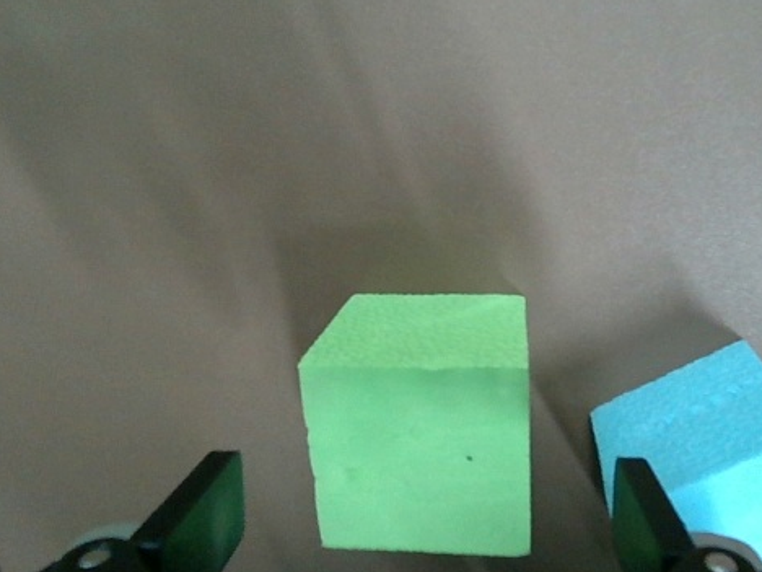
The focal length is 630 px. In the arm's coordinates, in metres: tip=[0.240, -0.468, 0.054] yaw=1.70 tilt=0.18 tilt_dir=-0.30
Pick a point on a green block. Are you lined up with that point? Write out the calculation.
Green block: at (416, 382)
Spot straight below the gripper: (433, 471)
Offset right in the picture: about -0.003 m
Offset up in the picture: about 0.028 m
Picture right, in the arm's axes = (cos(yaw), sin(yaw)) = (cos(1.70), sin(1.70)) = (-0.129, 0.992)
Picture up, in the arm's axes = (-sin(yaw), cos(yaw)) = (-0.992, -0.129)
Move = offset right * picture right + offset up * picture up = -0.003 * (-0.129, 0.992) + 0.028 * (-0.992, -0.129) = (-0.027, -0.007) m
Goal = tip + move = (0.240, -0.468) + (-0.027, -0.007) = (0.213, -0.475) m
Length of the move = sqrt((-0.027)^2 + (-0.007)^2) = 0.028 m
Lined up (within 0.02 m)? 0.028 >= 0.02, so no
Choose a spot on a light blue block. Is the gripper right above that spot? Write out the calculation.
Light blue block: at (748, 473)
Spot straight below the gripper: (433, 471)
Offset right in the picture: about 0.084 m
Offset up in the picture: about 0.002 m
Picture right, in the arm's axes = (cos(yaw), sin(yaw)) = (cos(1.70), sin(1.70)) = (-0.129, 0.992)
Picture up, in the arm's axes = (-sin(yaw), cos(yaw)) = (-0.992, -0.129)
Move = offset right * picture right + offset up * picture up = 0.084 * (-0.129, 0.992) + 0.002 * (-0.992, -0.129) = (-0.013, 0.083) m
Goal = tip + move = (0.240, -0.468) + (-0.013, 0.083) = (0.227, -0.385) m
Length of the move = sqrt((-0.013)^2 + 0.083^2) = 0.084 m
Lined up (within 0.02 m)? 0.084 >= 0.02, so no
